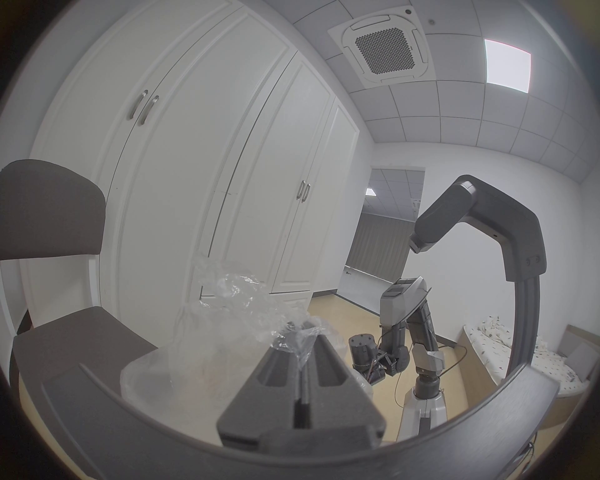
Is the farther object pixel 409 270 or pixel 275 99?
pixel 409 270

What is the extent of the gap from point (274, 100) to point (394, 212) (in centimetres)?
548.5

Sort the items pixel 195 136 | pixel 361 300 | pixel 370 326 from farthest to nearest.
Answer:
pixel 361 300 > pixel 370 326 > pixel 195 136

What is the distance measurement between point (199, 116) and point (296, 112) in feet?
1.60

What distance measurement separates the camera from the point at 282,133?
0.68m

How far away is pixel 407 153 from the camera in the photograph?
2.21 metres

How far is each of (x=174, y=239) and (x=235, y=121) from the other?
502 millimetres

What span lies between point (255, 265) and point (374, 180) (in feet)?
14.31

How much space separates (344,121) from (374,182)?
3752mm

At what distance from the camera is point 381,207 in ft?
16.40

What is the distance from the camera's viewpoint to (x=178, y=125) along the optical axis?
388 millimetres

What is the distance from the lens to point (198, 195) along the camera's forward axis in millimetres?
514

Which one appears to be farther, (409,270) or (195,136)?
(409,270)

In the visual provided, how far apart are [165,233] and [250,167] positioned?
0.42 metres

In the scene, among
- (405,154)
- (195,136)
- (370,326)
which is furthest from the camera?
(405,154)

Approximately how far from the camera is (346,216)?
243.8 cm

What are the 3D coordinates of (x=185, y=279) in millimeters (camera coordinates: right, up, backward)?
(-443, -151, -541)

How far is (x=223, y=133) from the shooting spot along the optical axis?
1.664 feet

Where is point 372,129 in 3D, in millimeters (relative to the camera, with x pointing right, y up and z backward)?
(1257, 1929, -2323)

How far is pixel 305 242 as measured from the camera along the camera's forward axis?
3.289 feet

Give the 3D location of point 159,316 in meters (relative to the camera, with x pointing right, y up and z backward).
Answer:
(-0.555, -0.301, -0.477)

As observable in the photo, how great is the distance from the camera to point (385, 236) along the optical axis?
15.623 ft

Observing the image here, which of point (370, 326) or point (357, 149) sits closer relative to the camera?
point (370, 326)
